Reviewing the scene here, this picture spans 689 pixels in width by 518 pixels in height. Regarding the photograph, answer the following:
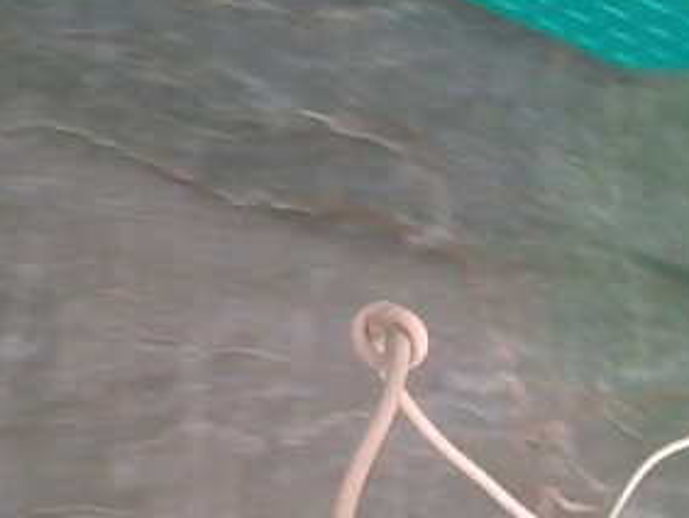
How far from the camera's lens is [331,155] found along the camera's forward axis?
210mm

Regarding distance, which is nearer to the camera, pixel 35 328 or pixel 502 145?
pixel 35 328

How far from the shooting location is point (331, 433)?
0.672ft

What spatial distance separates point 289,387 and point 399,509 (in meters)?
0.036

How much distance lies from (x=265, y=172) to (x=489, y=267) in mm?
57

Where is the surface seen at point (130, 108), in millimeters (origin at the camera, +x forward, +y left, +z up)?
(195, 44, 31)

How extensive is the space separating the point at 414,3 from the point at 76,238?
93 millimetres

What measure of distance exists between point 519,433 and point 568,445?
0.043ft

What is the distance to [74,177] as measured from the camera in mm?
190

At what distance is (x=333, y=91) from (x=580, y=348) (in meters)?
0.083

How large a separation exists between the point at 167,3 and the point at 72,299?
2.55 inches

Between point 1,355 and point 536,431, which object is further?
point 536,431

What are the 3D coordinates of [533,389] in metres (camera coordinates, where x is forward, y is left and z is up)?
(0.223, -0.043, -0.030)

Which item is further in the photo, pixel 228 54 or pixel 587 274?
pixel 587 274

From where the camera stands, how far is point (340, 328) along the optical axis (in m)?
0.207

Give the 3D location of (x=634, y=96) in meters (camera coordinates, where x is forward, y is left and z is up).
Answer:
(0.239, -0.072, 0.040)

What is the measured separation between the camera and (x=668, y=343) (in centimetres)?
23.7

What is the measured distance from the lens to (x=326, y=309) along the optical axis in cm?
20.7

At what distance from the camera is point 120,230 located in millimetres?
193

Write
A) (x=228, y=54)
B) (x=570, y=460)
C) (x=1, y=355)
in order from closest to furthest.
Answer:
(x=1, y=355) < (x=228, y=54) < (x=570, y=460)

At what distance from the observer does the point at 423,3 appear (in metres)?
0.221

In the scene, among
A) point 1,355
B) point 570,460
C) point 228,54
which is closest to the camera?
point 1,355

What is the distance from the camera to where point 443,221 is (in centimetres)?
21.8
